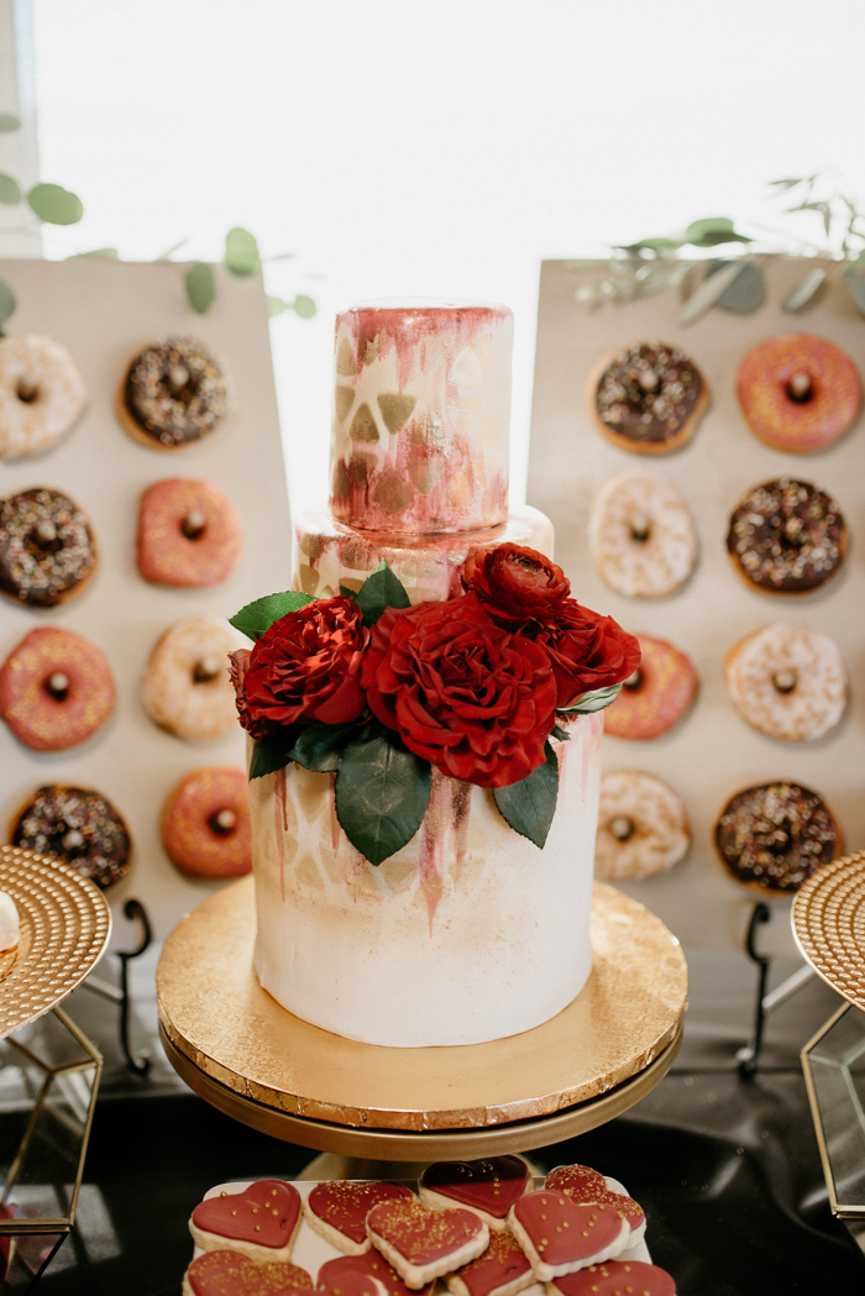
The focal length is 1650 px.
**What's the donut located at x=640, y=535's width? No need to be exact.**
~9 centimetres

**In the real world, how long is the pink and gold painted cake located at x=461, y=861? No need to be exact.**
~41 centimetres

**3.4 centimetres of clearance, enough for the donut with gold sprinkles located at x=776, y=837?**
No

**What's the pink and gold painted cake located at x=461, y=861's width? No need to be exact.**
~19 centimetres

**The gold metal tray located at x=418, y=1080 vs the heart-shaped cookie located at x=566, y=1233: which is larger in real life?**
The gold metal tray

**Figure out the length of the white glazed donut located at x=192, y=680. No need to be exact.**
~9 centimetres

